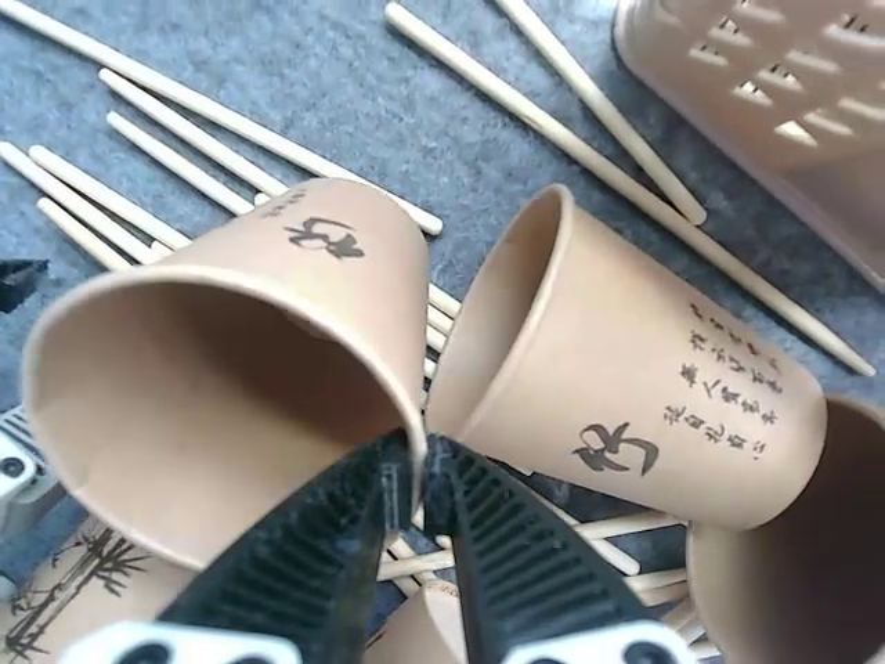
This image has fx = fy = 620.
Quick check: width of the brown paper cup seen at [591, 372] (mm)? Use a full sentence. In reality, the brown paper cup seen at [591, 372] is 55mm wide.
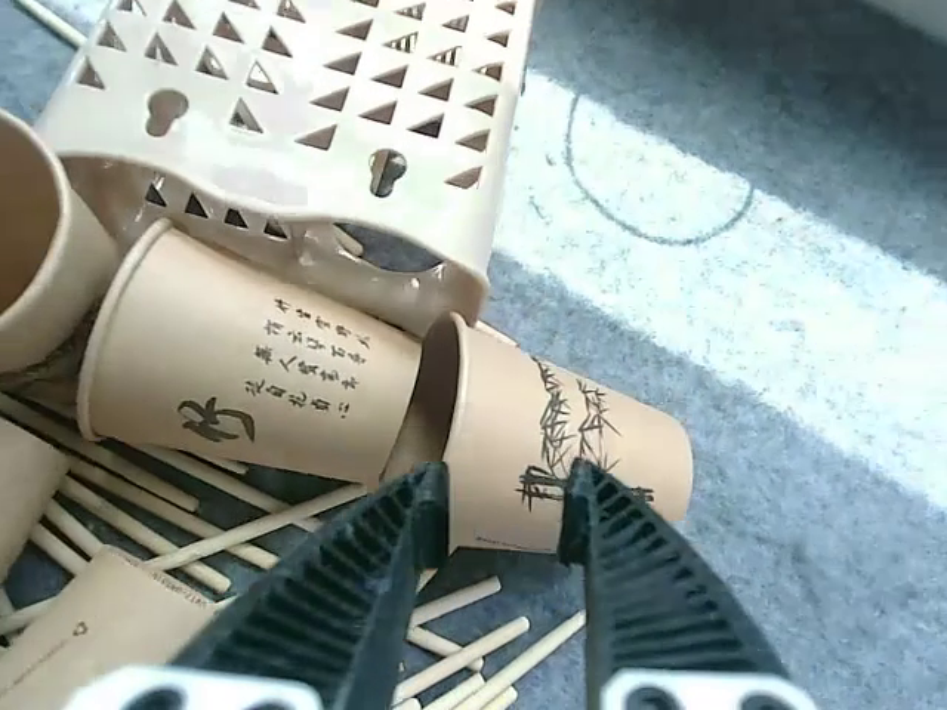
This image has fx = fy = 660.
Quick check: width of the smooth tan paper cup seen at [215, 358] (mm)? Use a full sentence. In reality, the smooth tan paper cup seen at [215, 358] is 55mm wide.
